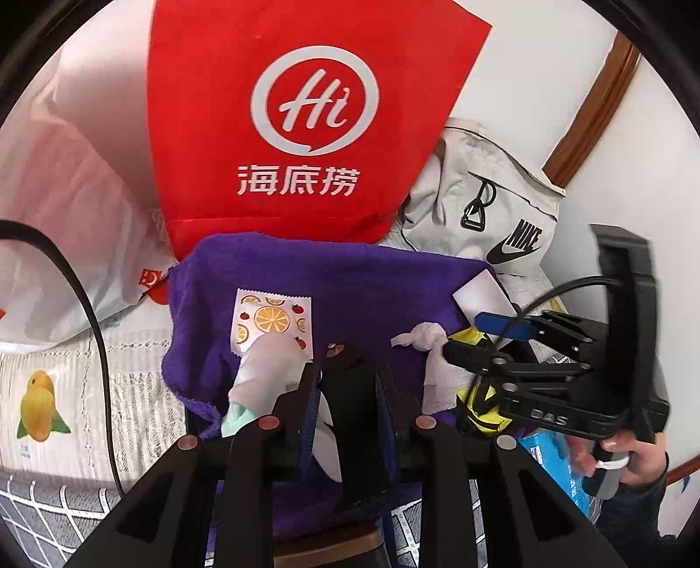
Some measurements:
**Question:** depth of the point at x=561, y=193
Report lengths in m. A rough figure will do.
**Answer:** Its depth is about 0.32 m.

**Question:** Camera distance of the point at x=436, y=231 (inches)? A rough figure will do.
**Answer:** Estimated at 12 in.

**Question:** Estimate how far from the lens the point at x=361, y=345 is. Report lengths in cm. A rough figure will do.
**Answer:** I'd estimate 23 cm.

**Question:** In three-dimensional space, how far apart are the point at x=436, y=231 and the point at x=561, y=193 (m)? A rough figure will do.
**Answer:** It comes to 0.29 m.

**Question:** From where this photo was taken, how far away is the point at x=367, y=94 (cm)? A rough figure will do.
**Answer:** Looks like 14 cm.

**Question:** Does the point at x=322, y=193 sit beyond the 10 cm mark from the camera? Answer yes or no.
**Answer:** yes

